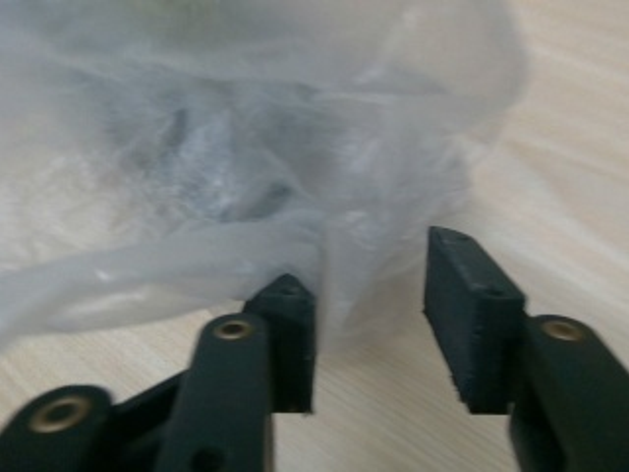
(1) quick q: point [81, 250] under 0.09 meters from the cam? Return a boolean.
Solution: False
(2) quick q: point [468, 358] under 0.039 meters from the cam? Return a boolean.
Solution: False
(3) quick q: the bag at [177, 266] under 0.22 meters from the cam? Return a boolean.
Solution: True
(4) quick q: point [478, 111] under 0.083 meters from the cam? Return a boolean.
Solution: False
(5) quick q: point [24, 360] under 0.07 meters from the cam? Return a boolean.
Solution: False
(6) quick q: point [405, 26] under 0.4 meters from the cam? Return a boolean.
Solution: True
